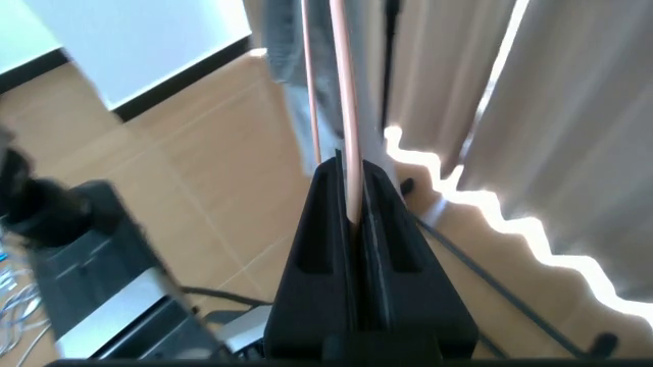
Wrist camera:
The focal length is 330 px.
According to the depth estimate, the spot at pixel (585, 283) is 97 centimeters from the camera.
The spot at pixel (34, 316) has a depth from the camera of 116 centimeters.
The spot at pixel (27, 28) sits 189 centimeters from the camera.
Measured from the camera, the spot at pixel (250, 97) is 159 centimeters away.
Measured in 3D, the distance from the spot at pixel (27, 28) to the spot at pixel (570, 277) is 287 centimeters.
